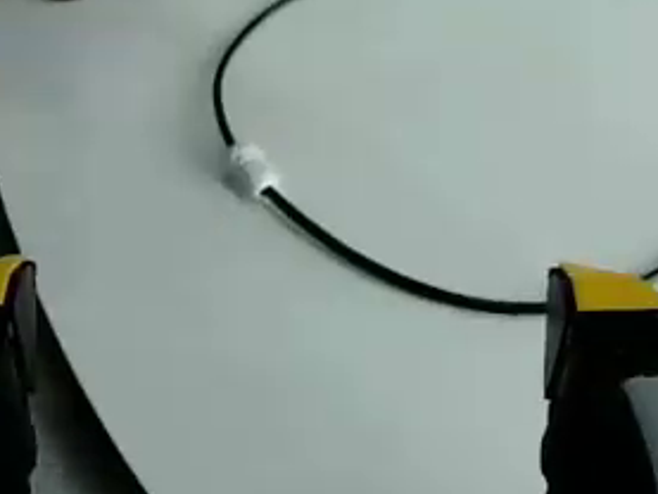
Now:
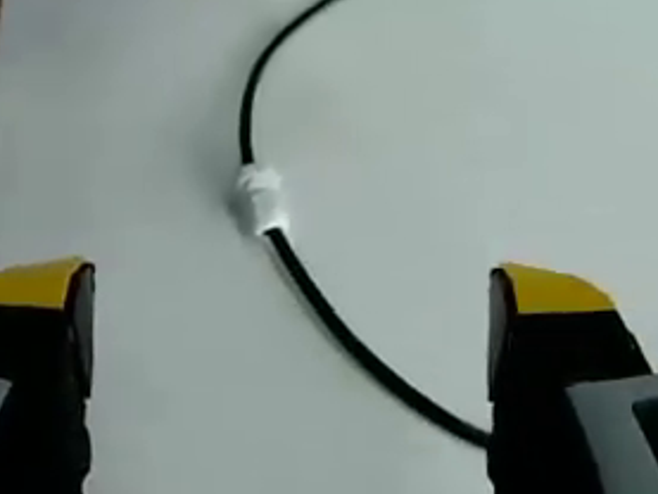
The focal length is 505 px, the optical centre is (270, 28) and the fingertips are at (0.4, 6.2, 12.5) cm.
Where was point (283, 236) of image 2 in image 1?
[277, 192]
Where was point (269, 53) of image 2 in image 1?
[225, 61]
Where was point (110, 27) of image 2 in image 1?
[77, 65]
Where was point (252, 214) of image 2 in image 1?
[248, 182]
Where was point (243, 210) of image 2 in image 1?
[238, 181]
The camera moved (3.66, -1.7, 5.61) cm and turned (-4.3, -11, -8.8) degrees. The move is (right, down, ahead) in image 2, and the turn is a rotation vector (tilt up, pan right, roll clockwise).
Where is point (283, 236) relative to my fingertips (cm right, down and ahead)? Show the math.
Same point in image 1: (277, 192)
Lens distortion: small
Corrected for the turn = (277, 192) rotated by (4.3, 11, 8.8) degrees = (351, 160)
Shift in y = 160 - 236 = -76 px
Pixels from centre = 160 - 28 = 132 px
Depth = (focal length * move down - pixels from centre * move ahead) / shift = (505 * (-1.7) - 132 * 5.61) / (-76) = (-858.5 - 740.52) / (-76) = -1599.02 / (-76) = 21.0 cm
Right of the camera: about 0.6 cm
Down from the camera: about 9.2 cm
Offset = (right, down, depth) - fingertips = (0.6, 9.2, 21.0) - (0.4, 6.2, 12.5) = (0.2, 3.0, 8.5) cm
Would the fingertips close on that exact spot? no
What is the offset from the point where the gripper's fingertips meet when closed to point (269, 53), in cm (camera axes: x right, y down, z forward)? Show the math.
Same point in image 1: (225, 61)
Lens distortion: small
Corrected for the turn = (225, 61) rotated by (4.3, 11, 8.8) degrees = (320, 23)
Shift in x = 320 - 269 = 51 px
Pixels from centre = 320 - 270 = 50 px
Depth = (focal length * move right - pixels from centre * move ahead) / shift = (505 * 3.66 - 50 * 5.61) / 51 = (1848.3 - 280.5) / 51 = 1567.8 / 51 = 30.7 cm
Right of the camera = (x - centre x) * depth / focal length = (269 - 270) * 30.7 / 505 = -0.1 cm
Down from the camera = (y - centre y) * depth / focal length = (53 - 28) * 30.7 / 505 = 1.5 cm
Offset = (right, down, depth) - fingertips = (-0.1, 1.5, 30.7) - (0.4, 6.2, 12.5) = (-0.5, -4.7, 18.2) cm
Would the fingertips close on that exact spot? no
